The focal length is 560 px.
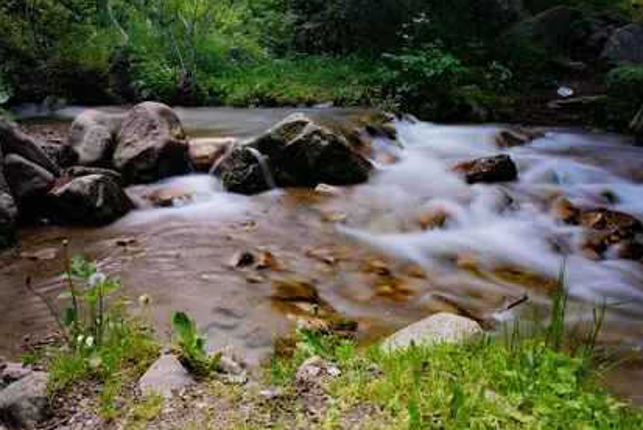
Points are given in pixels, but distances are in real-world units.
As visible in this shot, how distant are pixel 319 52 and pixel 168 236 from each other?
39.7 feet

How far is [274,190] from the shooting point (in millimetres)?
7876

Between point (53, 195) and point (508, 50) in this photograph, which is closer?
point (53, 195)

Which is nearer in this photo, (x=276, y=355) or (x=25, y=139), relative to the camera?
(x=276, y=355)

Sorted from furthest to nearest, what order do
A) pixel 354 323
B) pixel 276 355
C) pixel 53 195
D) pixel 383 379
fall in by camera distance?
pixel 53 195 > pixel 354 323 > pixel 276 355 > pixel 383 379

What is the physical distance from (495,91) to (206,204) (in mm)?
7995

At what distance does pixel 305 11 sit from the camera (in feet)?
59.0

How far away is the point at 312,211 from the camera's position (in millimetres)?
7132

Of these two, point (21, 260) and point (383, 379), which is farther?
point (21, 260)

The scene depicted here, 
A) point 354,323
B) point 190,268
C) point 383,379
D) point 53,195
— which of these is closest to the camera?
point 383,379

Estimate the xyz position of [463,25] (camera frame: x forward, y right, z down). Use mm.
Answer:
(14133, 3620, -4843)

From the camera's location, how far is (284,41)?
17562mm

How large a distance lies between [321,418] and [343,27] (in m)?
15.2

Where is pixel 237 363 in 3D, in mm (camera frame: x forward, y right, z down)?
(3724, -552, 969)

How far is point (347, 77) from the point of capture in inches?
544

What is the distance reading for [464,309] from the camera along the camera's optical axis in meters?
4.93

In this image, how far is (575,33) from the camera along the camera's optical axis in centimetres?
1383

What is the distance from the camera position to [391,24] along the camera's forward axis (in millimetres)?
14753

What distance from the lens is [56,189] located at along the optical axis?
6823mm

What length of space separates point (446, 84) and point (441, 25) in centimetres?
315

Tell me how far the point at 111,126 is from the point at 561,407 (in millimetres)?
7496

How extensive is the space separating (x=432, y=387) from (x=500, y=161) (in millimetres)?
5816

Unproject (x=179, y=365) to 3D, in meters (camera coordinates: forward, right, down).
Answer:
(3.30, -0.82, 0.87)
